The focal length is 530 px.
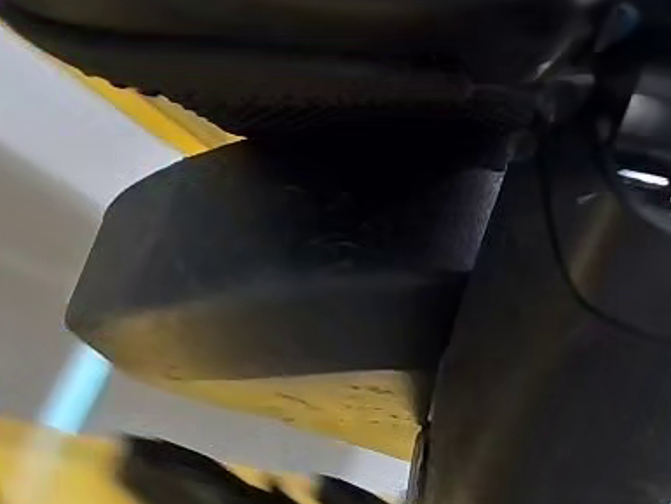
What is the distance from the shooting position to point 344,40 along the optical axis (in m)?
0.056

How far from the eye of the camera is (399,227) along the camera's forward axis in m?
0.079

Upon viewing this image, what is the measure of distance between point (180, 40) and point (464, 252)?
0.044 m

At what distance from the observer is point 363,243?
0.080 m

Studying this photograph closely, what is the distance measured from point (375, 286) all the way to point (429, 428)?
23mm

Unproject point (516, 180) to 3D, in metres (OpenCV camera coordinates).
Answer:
(0.022, -0.009, 0.061)

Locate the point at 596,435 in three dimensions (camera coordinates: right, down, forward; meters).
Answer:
(0.032, 0.022, 0.061)

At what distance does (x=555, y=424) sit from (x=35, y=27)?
75 millimetres

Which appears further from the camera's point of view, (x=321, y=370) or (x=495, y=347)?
(x=321, y=370)

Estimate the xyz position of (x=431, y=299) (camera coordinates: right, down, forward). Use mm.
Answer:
(14, 7, 76)

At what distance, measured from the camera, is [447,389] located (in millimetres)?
75

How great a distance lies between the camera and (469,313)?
69 mm

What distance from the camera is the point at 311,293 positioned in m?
0.082

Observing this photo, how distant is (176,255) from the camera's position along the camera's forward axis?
0.100 meters

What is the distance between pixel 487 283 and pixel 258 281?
0.037 m

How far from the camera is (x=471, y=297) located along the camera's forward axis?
2.73 inches

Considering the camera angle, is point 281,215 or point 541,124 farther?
point 281,215

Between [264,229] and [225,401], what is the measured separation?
48mm

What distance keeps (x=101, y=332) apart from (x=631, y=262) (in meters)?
0.098

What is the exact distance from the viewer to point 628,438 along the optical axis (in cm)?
6.0

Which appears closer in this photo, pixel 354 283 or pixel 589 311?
pixel 589 311
